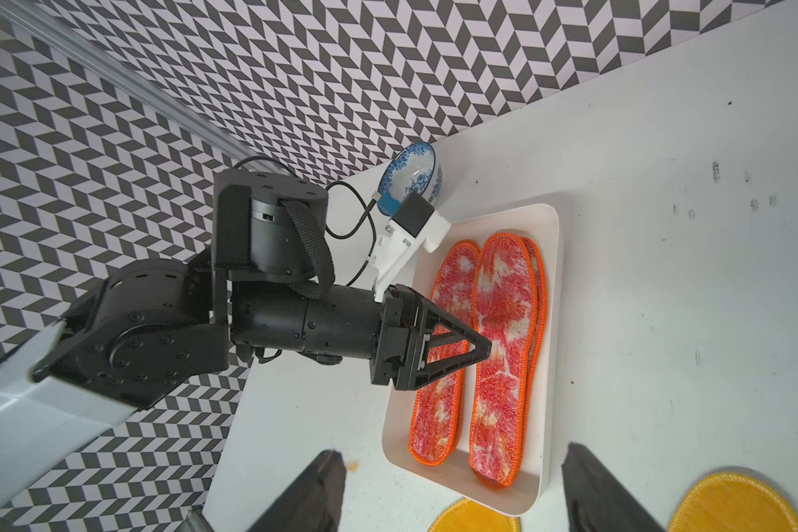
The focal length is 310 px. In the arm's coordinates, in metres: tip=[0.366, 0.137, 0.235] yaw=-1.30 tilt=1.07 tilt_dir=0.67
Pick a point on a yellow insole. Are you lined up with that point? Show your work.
Yellow insole: pixel (468, 524)
Spot straight below the gripper: (589, 456)
Error right in the picture ≈ -0.118 m
Error up in the picture ≈ -0.055 m
Picture right, in the arm's axes = (cos(yaw), sin(yaw)) = (cos(-1.30), sin(-1.30)) = (0.267, -0.964)
Picture up, in the arm's axes = (-sin(yaw), cos(yaw)) = (0.964, 0.267)
Move = error right × picture right + error up × picture up = -0.118 × (0.267, -0.964) + (-0.055) × (0.964, 0.267) = (-0.085, 0.099) m
New position = tip + move = (0.366, 0.137) + (-0.085, 0.099) = (0.281, 0.236) m
Distance to move = √((-0.085)² + 0.099²) = 0.130 m
Lined up (within 0.02 m)? 0.130 ≥ 0.02, so no
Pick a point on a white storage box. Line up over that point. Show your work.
White storage box: pixel (533, 221)
Spot straight below the gripper: (589, 456)
Error right in the picture ≈ -0.008 m
Error up in the picture ≈ 0.216 m
Picture right, in the arm's axes = (cos(yaw), sin(yaw)) = (cos(-1.30), sin(-1.30)) = (0.267, -0.964)
Picture up, in the arm's axes = (-sin(yaw), cos(yaw)) = (0.964, 0.267)
Move = error right × picture right + error up × picture up = -0.008 × (0.267, -0.964) + 0.216 × (0.964, 0.267) = (0.206, 0.065) m
New position = tip + move = (0.366, 0.137) + (0.206, 0.065) = (0.572, 0.202) m
Distance to move = √(0.206² + 0.065²) = 0.216 m
Lined up to begin with (within 0.02 m)? 0.216 ≥ 0.02, so no
